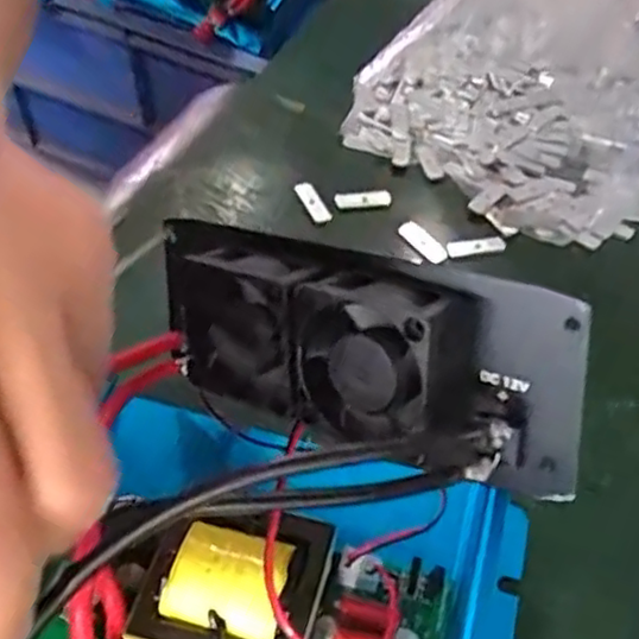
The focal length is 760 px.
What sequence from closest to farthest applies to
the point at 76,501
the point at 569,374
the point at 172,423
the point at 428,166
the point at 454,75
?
the point at 76,501, the point at 569,374, the point at 172,423, the point at 428,166, the point at 454,75

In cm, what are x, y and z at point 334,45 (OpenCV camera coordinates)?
(1.1, -17.4, 50.8)

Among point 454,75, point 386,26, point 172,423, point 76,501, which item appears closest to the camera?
point 76,501

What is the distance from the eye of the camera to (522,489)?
0.620 ft

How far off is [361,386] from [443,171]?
196 millimetres

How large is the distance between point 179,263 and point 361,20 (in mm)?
319

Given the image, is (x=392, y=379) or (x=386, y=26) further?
(x=386, y=26)

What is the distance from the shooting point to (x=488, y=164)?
0.37 meters

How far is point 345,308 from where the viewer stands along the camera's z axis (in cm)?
18.6

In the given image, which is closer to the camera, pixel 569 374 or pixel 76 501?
pixel 76 501

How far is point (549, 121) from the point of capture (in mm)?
396

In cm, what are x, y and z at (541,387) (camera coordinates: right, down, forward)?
(5.4, 1.7, 18.1)

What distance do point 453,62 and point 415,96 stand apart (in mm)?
28

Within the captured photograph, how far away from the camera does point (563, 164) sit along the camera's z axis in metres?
0.37

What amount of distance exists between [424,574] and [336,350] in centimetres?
7.2

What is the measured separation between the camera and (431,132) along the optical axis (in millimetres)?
381

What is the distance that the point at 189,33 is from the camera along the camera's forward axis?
67.8 centimetres

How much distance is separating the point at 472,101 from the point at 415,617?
0.903 feet

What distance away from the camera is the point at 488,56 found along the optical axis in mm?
405

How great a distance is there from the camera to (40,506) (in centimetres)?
14.1

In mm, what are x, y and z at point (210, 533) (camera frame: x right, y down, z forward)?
(-29, 57, 196)

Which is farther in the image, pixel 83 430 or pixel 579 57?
pixel 579 57

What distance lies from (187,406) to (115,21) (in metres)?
0.54
